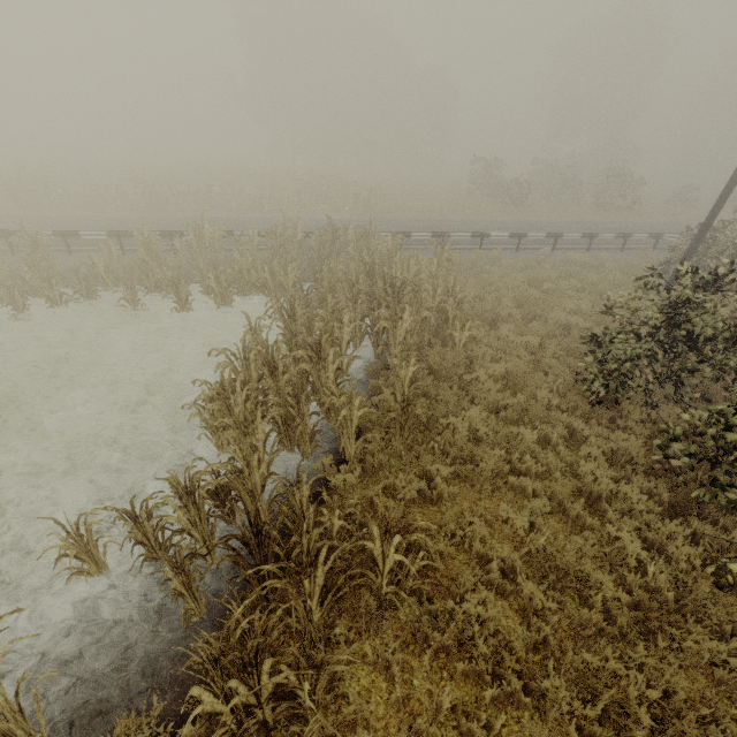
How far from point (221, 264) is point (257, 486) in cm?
1192

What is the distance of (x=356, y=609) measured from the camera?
4375mm

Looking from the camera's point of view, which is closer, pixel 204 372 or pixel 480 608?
pixel 480 608

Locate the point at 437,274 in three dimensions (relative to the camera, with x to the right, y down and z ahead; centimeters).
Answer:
(202, -277, 1087)

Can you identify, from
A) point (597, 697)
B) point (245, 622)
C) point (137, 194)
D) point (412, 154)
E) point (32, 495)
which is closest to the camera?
point (245, 622)

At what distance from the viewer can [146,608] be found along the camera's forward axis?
4645 millimetres

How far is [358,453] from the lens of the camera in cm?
645

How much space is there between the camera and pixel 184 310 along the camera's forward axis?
11711 mm

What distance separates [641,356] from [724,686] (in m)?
5.13

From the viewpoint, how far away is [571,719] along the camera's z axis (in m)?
3.78

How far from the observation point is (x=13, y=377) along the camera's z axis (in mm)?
9359

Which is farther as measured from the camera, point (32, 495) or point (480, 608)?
point (32, 495)

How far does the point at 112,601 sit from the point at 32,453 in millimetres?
4380

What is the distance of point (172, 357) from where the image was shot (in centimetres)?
1042

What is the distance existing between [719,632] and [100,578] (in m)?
7.84

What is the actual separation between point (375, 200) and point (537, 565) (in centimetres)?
2557

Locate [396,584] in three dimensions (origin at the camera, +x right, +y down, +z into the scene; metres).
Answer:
(0.37, 2.86, 4.88)

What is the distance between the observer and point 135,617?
14.9ft

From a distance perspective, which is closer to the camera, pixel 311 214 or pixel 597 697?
pixel 597 697

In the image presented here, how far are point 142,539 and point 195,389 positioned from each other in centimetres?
470

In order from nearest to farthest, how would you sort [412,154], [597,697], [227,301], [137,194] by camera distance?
[597,697]
[227,301]
[137,194]
[412,154]
